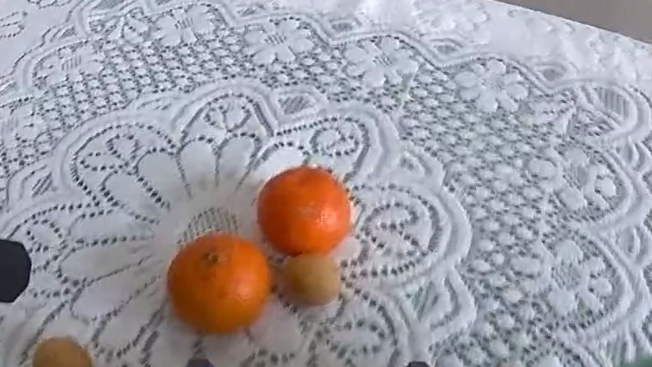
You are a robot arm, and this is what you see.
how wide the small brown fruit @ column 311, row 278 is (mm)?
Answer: 27 millimetres
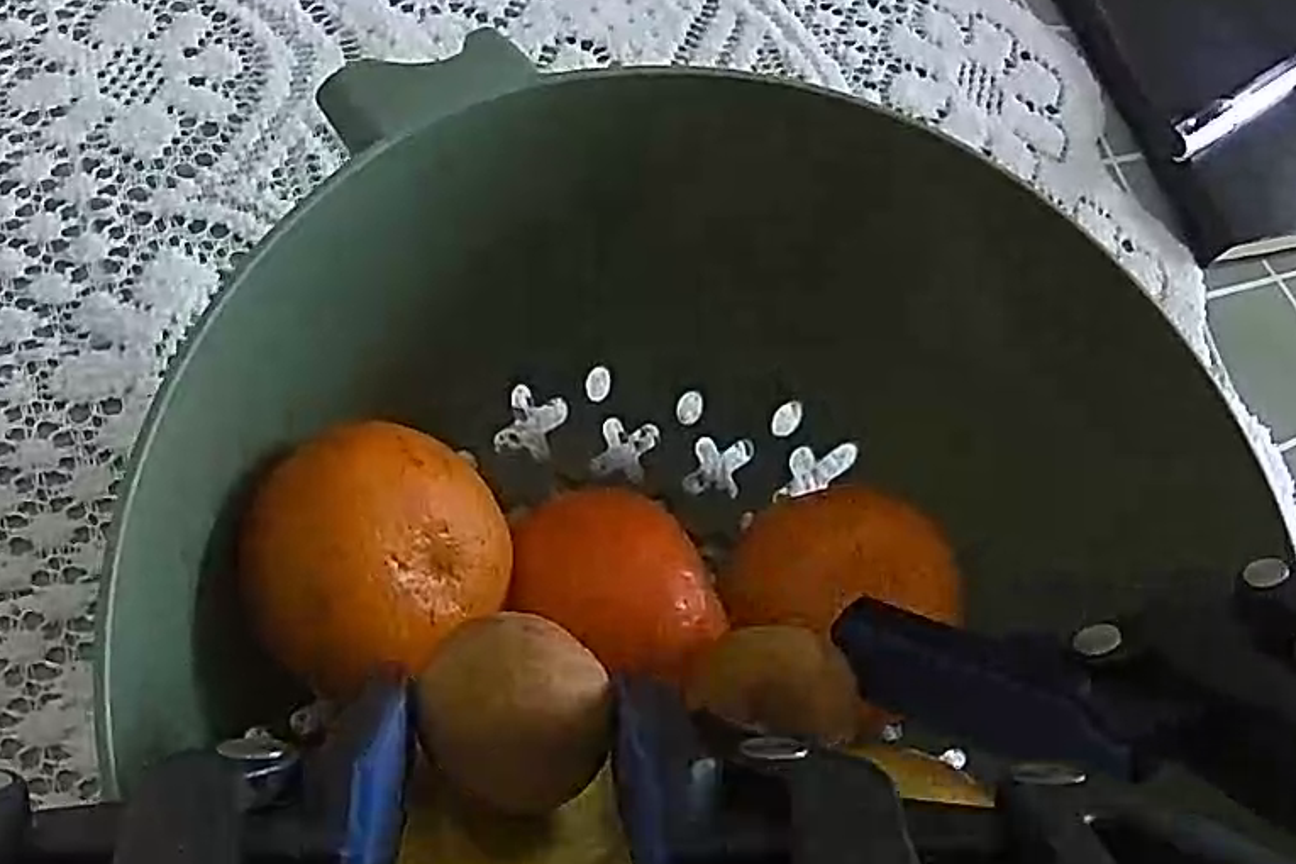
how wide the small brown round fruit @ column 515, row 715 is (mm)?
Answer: 24 millimetres
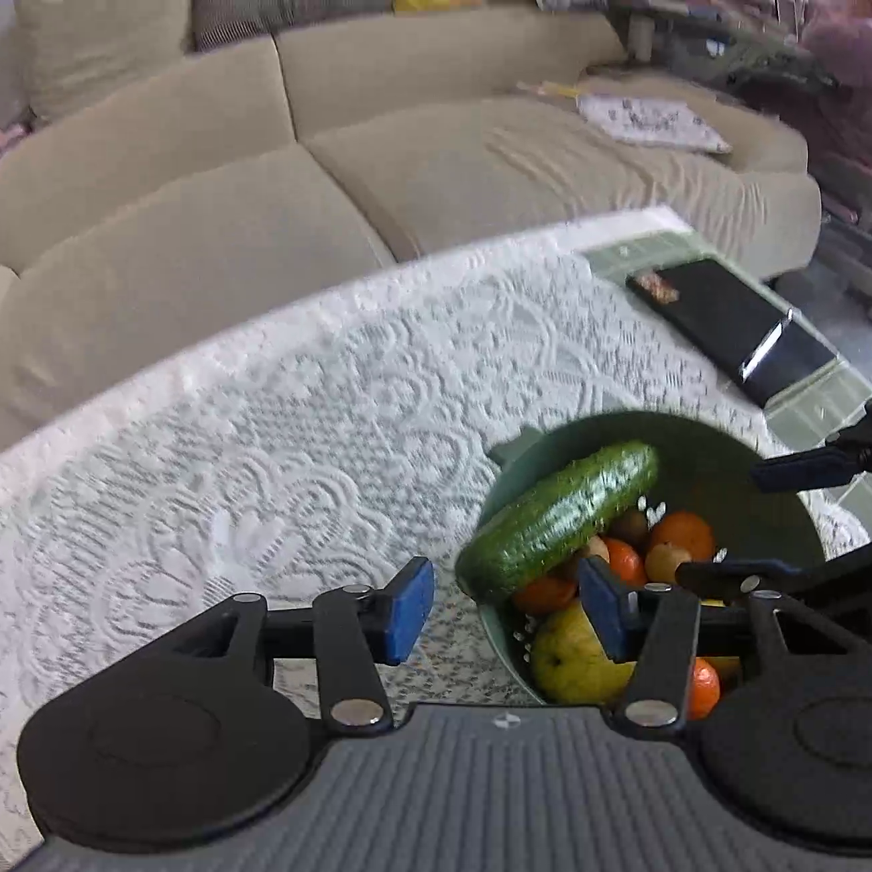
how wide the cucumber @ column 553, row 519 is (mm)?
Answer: 36 millimetres
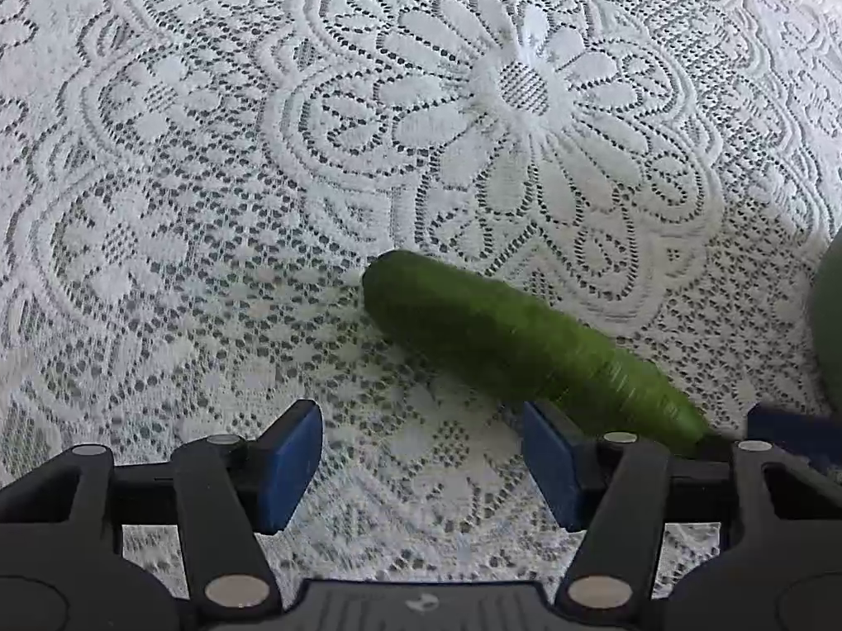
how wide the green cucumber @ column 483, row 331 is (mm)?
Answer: 37 millimetres
